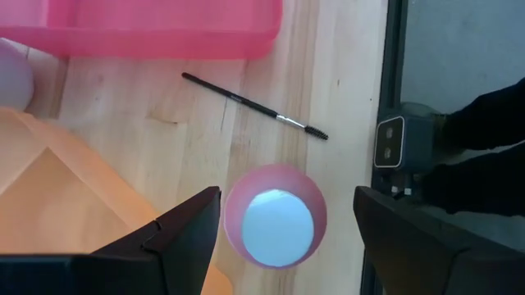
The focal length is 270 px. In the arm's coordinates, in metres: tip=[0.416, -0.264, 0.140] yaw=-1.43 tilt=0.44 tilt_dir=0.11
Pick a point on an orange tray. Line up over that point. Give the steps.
Orange tray: at (49, 204)
Going straight down, the gripper lands at: (273, 183)
Error right in the image: about -0.220 m
Error up in the image: about -0.021 m
Image right, in the arm's axes = (cos(yaw), sin(yaw)) = (cos(-1.43), sin(-1.43)) = (0.140, -0.990)
Image up, in the arm's axes = (-sin(yaw), cos(yaw)) = (0.990, 0.140)
Move = error right * image right + error up * image up = -0.220 * (0.140, -0.990) + (-0.021) * (0.990, 0.140) = (-0.052, 0.215) m
Target = tip + move = (0.416, -0.264) + (-0.052, 0.215) = (0.364, -0.049) m
Length of the move = sqrt((-0.052)^2 + 0.215^2) = 0.221 m
Lined up already (within 0.02 m)? 0.221 >= 0.02, so no
